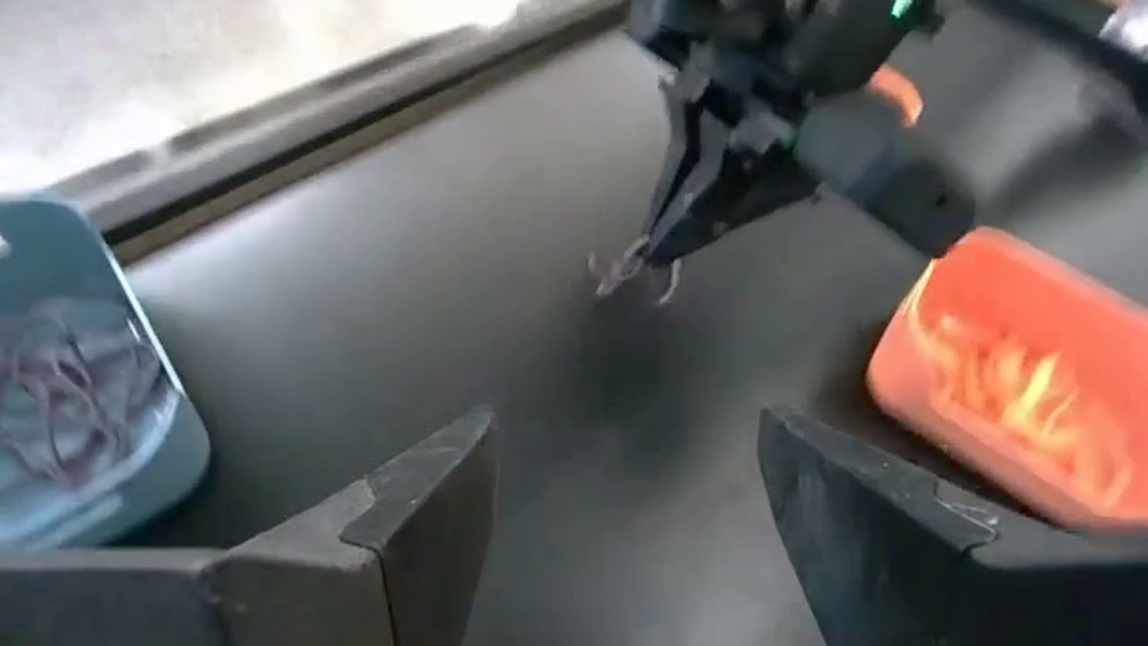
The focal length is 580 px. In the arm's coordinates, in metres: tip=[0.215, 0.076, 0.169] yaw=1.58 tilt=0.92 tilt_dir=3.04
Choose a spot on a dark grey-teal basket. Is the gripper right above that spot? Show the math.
Dark grey-teal basket: at (81, 413)
Going straight down, the gripper lands at: (548, 581)
Error right in the picture ≈ -0.211 m
Error up in the picture ≈ 0.062 m
Picture right, in the arm's axes = (cos(yaw), sin(yaw)) = (cos(1.58), sin(1.58)) = (-0.009, 1.000)
Picture up, in the arm's axes = (-sin(yaw), cos(yaw)) = (-1.000, -0.009)
Move = error right * picture right + error up * picture up = -0.211 * (-0.009, 1.000) + 0.062 * (-1.000, -0.009) = (-0.060, -0.212) m
Target = tip + move = (0.215, 0.076) + (-0.060, -0.212) = (0.155, -0.136) m
Distance to move = sqrt((-0.060)^2 + (-0.212)^2) = 0.220 m
Lined up (within 0.02 m)? 0.220 >= 0.02, so no
